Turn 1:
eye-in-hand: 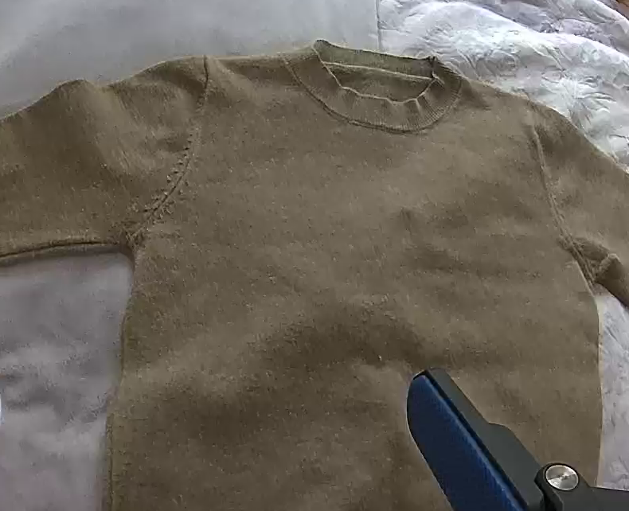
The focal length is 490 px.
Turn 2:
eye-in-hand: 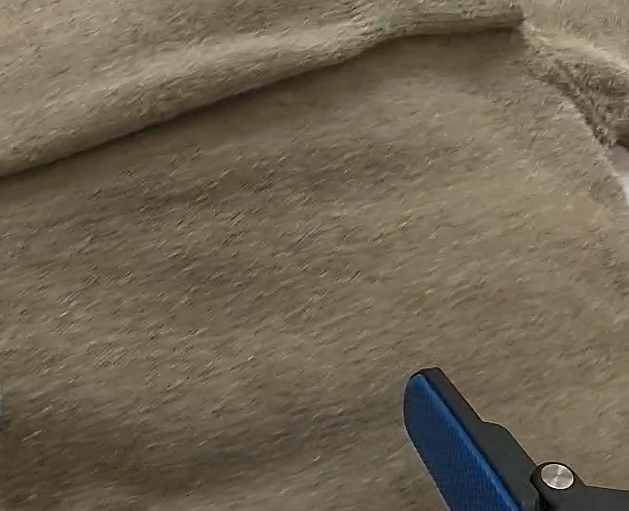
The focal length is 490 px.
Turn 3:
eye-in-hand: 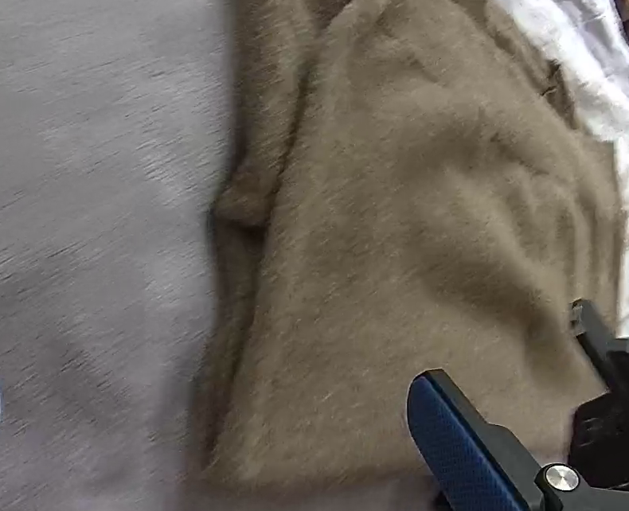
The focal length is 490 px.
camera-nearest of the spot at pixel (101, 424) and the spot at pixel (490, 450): The spot at pixel (490, 450)
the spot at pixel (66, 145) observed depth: 5.1 inches
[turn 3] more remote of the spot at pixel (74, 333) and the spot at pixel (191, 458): The spot at pixel (191, 458)
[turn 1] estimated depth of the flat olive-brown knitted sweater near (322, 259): 14.5 inches
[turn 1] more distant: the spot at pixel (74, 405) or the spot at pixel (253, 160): The spot at pixel (253, 160)
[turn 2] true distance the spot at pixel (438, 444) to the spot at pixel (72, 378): 3.3 inches
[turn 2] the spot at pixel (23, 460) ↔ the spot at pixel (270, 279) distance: 3.1 inches
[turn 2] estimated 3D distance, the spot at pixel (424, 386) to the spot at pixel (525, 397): 1.9 inches
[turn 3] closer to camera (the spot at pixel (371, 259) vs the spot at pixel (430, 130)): The spot at pixel (371, 259)
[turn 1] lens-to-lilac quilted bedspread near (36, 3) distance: 16.2 inches
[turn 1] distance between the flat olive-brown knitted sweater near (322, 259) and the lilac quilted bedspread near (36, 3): 15.9 inches
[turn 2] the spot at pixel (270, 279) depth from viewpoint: 4.7 inches
